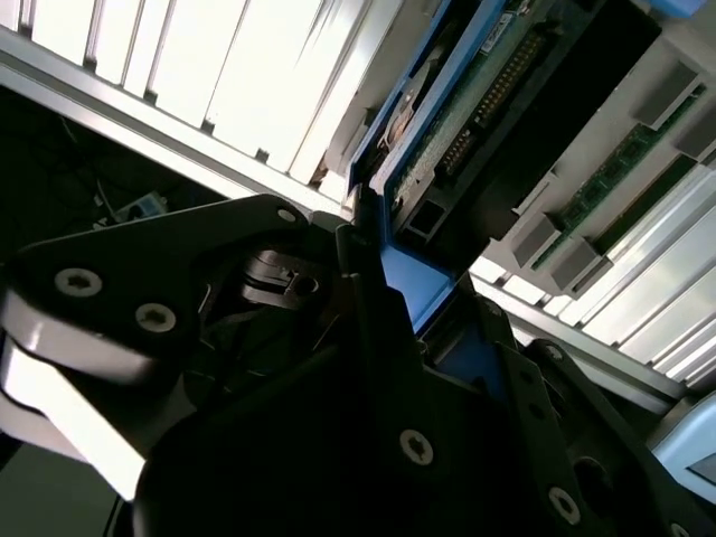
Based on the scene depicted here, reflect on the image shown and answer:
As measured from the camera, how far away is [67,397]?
2.59 inches

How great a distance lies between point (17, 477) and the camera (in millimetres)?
1510

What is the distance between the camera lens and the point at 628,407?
407mm

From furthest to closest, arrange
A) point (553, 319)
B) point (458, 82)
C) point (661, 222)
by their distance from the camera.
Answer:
point (553, 319) → point (661, 222) → point (458, 82)

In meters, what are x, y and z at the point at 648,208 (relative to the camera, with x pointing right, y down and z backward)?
(0.187, -0.037, -0.281)

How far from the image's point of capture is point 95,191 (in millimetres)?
1205

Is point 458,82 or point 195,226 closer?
point 195,226

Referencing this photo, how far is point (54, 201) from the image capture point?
1.23 meters

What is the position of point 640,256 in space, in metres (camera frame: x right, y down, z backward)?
(0.208, -0.007, -0.322)

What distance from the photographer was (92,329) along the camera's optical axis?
63mm

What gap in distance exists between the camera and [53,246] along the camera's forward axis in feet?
0.23

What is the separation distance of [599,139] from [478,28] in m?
0.18

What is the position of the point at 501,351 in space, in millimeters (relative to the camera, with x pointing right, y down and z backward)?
(34, 20, -103)

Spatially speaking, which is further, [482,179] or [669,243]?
[669,243]

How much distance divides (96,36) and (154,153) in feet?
0.25

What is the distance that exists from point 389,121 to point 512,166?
10.8 cm

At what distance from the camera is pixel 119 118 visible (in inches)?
11.52

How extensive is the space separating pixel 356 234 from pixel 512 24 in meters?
0.07

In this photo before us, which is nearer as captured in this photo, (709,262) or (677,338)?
(709,262)

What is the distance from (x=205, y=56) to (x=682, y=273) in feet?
1.20

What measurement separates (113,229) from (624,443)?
115 millimetres

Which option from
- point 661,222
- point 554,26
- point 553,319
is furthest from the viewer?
point 553,319

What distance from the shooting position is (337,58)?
0.27 meters
